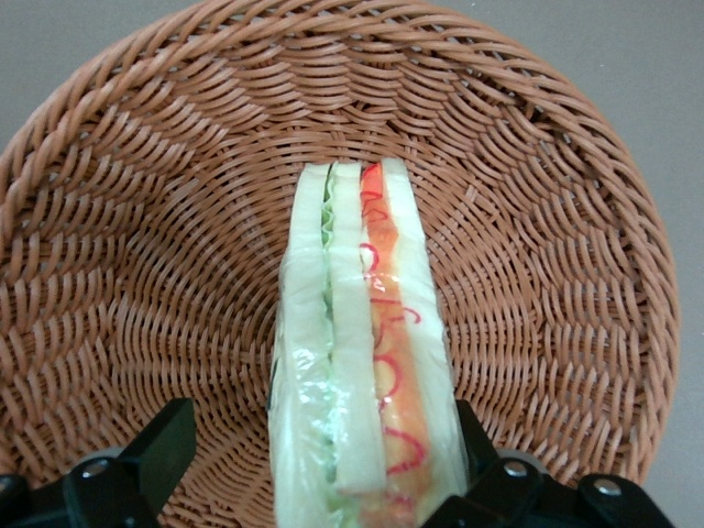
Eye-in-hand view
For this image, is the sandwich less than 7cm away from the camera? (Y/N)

N

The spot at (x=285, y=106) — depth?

approximately 18.9cm

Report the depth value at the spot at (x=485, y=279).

approximately 21.3cm

